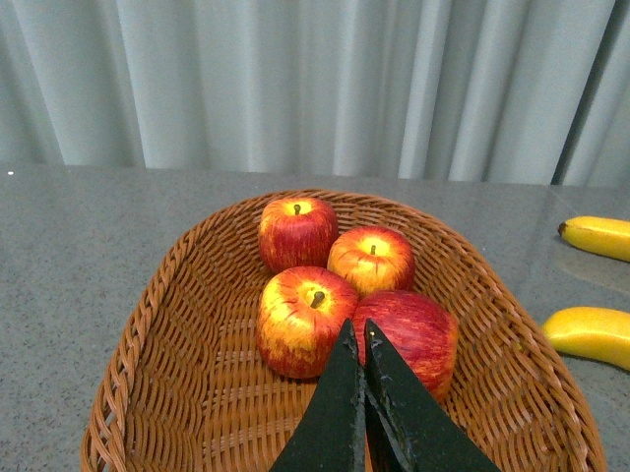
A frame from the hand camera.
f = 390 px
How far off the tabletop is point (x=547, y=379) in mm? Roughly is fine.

64 mm

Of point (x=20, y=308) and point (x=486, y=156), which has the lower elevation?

point (x=20, y=308)

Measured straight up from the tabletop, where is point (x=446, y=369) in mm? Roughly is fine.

59 mm

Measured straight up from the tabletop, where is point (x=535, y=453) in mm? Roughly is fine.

41 mm

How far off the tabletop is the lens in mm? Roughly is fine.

225 mm

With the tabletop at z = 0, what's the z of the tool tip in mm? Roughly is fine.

158 mm

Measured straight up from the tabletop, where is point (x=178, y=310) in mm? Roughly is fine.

46 mm

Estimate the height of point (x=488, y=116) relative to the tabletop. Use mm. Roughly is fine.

100 mm

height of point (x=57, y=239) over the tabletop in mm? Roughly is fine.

0 mm

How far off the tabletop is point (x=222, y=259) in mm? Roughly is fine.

39 mm

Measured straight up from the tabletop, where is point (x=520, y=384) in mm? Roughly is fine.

49 mm

